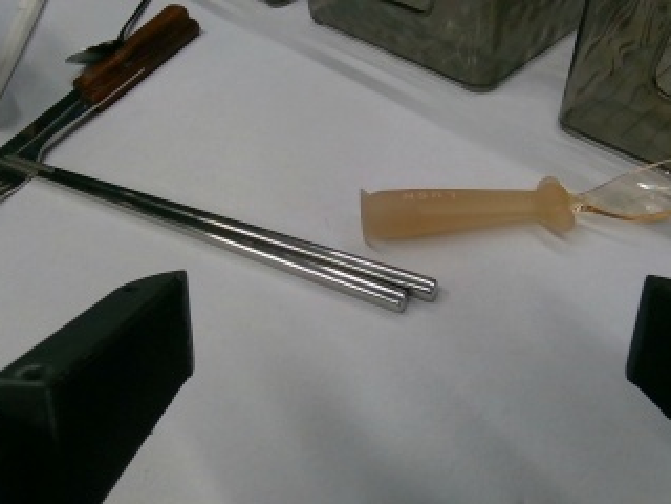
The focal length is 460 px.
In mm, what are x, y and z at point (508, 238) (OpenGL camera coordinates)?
(66, 5, -170)

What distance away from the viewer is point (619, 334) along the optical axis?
140 millimetres

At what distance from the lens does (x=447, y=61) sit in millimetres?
232

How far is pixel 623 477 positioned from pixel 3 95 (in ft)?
1.27

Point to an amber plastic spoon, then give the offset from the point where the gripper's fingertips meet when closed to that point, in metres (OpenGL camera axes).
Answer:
(485,208), offset (0.041, 0.025, -0.058)

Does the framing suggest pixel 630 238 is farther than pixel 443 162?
No

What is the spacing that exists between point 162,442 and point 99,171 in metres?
0.15

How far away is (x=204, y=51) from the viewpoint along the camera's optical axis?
30.6cm

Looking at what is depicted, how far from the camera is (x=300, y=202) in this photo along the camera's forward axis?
0.658ft

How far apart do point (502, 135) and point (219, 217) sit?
5.27 inches

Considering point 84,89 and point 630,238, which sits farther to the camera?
point 84,89

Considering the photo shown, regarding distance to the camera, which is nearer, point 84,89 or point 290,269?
point 290,269

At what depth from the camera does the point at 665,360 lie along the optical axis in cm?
7.9

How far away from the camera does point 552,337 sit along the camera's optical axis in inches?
5.63

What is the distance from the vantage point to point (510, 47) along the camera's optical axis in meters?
0.22

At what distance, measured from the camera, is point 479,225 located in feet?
0.56

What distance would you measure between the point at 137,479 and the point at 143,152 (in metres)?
0.17

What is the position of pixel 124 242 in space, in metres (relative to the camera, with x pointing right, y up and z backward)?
(-0.092, 0.004, -0.203)
